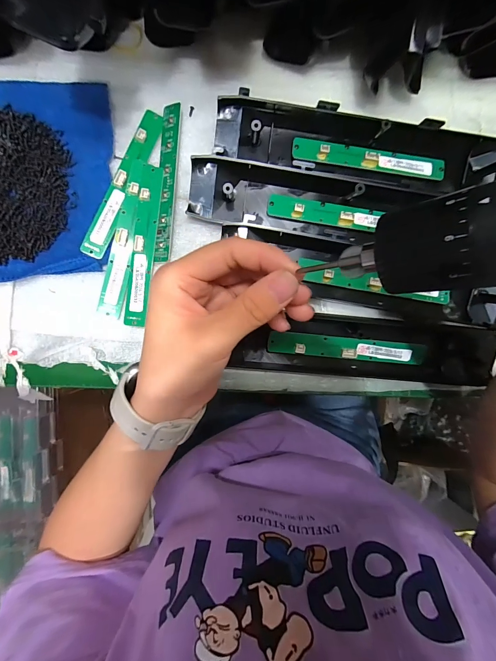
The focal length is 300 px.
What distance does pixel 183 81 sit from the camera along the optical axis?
0.27 m

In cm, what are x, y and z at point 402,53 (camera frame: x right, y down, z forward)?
(11.4, -20.5, 22.5)

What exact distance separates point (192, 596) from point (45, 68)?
0.42m

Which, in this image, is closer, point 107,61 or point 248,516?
point 248,516

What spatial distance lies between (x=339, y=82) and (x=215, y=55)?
0.12 metres

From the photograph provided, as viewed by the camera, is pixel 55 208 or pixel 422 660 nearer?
pixel 422 660

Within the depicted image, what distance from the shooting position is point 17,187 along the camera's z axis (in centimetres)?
25.4

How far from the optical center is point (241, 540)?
21.1cm

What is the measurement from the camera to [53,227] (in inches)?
10.15

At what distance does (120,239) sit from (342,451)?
1.202ft

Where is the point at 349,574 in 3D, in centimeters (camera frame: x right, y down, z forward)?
(6.5, 15.6, 19.5)

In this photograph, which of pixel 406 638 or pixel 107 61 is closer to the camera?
pixel 406 638

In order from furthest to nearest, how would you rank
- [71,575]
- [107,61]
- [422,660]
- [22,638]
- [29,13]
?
[107,61] → [71,575] → [22,638] → [29,13] → [422,660]

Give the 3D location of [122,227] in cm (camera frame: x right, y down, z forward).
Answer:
(-10.8, -8.9, 26.2)

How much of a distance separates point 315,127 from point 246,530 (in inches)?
12.98

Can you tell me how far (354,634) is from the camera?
0.532ft

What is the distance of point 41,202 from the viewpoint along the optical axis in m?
0.26

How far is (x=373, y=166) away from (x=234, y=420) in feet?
1.24

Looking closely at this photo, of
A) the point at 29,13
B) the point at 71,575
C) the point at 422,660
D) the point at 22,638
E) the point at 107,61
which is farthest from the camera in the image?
the point at 107,61

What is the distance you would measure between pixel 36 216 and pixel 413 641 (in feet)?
1.25

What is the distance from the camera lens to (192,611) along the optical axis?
17.9 centimetres

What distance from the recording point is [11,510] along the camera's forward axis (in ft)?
1.55

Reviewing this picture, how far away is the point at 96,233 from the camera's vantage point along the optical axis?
26.0 centimetres
